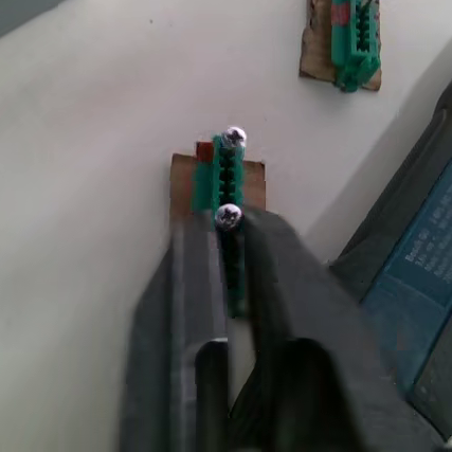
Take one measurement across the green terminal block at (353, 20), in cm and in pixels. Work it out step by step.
True size ~ 1.4 cm
Opposite edges: (331, 20), (378, 20)
Apparent size = 378 - 331 = 47 px
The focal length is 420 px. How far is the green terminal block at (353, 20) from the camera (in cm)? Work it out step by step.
Distance from the camera = focal length * true size / apparent size = 420 * 1.4 / 47 = 12.5 cm
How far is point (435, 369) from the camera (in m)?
0.081
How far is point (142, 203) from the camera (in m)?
0.121
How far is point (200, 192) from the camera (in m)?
0.109
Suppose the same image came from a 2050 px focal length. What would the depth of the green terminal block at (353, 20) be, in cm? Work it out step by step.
Distance from the camera = focal length * true size / apparent size = 2050 * 1.4 / 47 = 61.1 cm
